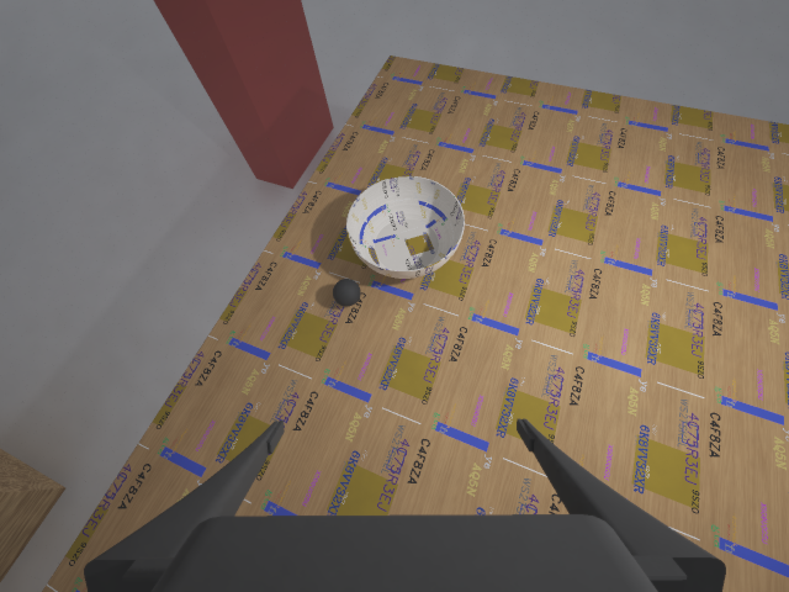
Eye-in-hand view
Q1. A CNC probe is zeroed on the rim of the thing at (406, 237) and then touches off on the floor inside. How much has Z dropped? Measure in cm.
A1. 6.5 centimeters

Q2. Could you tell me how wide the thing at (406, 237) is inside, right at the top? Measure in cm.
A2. 17.5 centimeters

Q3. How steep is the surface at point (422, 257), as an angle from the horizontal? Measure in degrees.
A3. 0°

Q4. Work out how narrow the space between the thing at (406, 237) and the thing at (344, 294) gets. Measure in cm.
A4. 3.1 centimeters

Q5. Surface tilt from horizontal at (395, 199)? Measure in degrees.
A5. 60°

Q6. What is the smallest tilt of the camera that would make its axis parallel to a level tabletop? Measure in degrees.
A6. 64°

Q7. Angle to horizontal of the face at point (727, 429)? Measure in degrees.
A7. 0°

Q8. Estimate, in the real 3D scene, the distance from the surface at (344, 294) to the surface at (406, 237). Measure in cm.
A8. 15.7 centimeters

